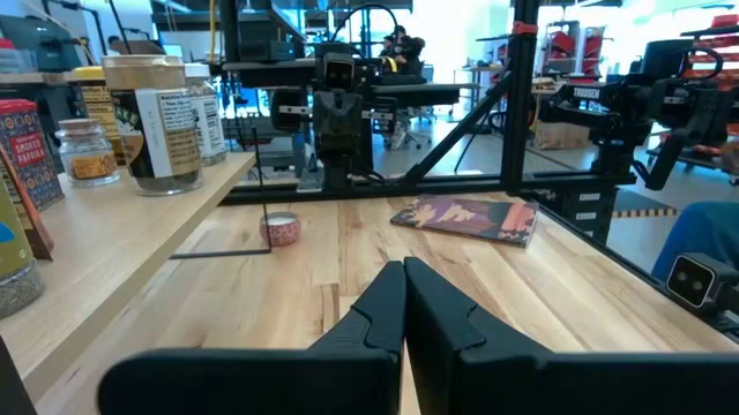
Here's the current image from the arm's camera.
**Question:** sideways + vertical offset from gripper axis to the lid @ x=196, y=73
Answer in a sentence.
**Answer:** Getting the TCP in line with the lid @ x=196, y=73 takes 0.212m to the left and 0.059m up.

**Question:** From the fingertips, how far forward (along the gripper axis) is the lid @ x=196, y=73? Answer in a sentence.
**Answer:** Projected onto the approach axis, the distance from the fingertips to the lid @ x=196, y=73 comes to 0.355m.

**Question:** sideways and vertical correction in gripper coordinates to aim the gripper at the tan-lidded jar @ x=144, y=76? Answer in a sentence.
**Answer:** Aligning the claw with the tan-lidded jar @ x=144, y=76 in the gripper's own frame takes 0.202m to the left and 0.056m up.

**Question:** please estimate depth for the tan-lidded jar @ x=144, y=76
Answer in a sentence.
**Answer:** Seen from the camera, the tan-lidded jar @ x=144, y=76 lies at a depth of 0.310m.

